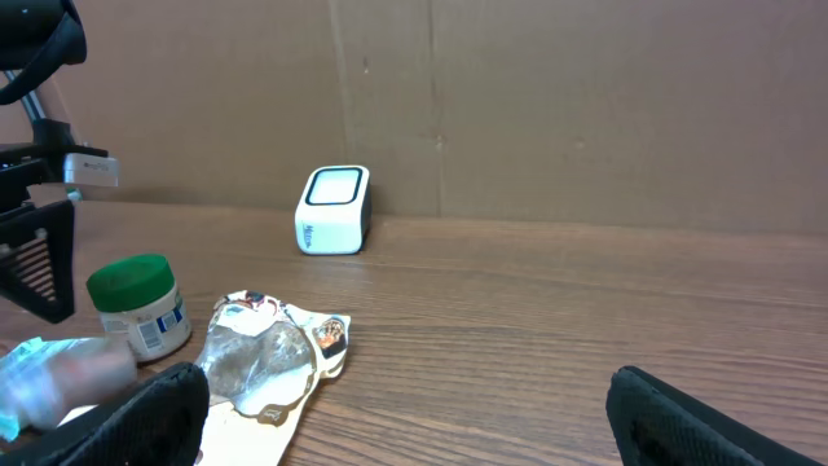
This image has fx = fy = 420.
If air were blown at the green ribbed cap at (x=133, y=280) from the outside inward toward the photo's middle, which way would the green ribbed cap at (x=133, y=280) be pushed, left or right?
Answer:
Right
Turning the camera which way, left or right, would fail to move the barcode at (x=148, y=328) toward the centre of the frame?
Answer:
Right
